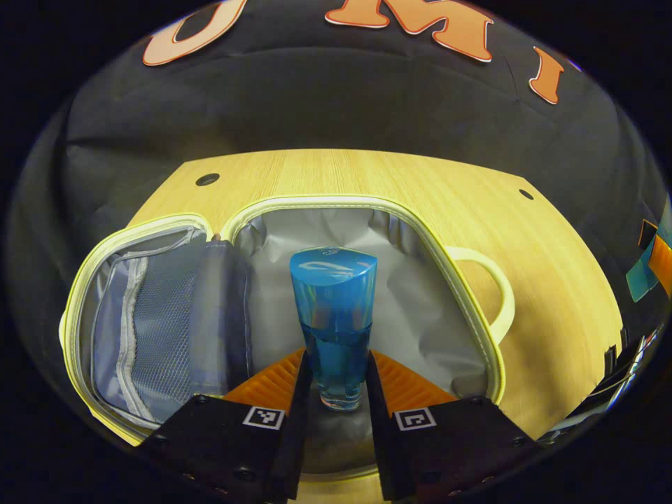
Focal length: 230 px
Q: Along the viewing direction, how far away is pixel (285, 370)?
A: 10.9cm or so.
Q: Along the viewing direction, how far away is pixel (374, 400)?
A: 8.2cm or so.
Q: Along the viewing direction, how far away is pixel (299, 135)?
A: 48.6cm or so.
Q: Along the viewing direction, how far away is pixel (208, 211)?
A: 36.6cm or so.
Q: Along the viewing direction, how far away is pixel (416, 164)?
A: 53.6cm or so.
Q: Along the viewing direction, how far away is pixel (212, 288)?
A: 17.0cm or so.
